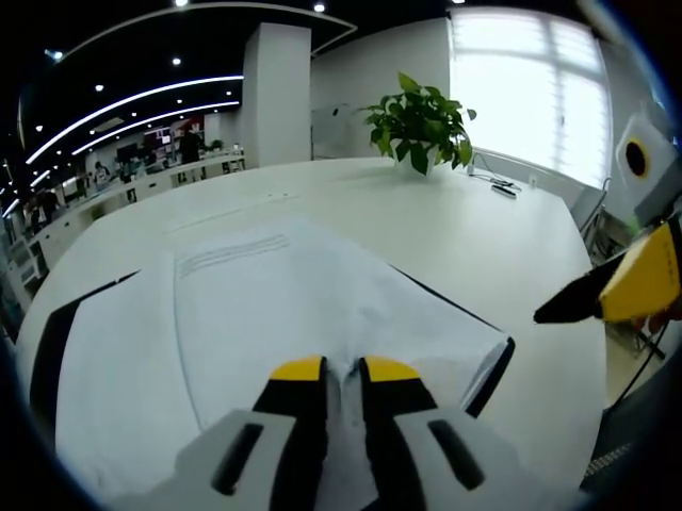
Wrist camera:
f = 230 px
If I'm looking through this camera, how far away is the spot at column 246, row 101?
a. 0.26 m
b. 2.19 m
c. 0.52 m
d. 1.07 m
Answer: b.
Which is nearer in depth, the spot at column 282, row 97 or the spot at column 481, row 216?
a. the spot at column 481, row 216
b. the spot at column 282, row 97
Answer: a.
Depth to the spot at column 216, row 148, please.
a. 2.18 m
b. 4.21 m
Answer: b.
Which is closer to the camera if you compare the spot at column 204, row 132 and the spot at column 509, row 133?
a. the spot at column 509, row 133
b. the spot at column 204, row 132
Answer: a.
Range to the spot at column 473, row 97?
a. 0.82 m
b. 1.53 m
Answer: b.
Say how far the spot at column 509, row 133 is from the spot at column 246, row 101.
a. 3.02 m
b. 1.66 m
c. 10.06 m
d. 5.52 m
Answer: a.
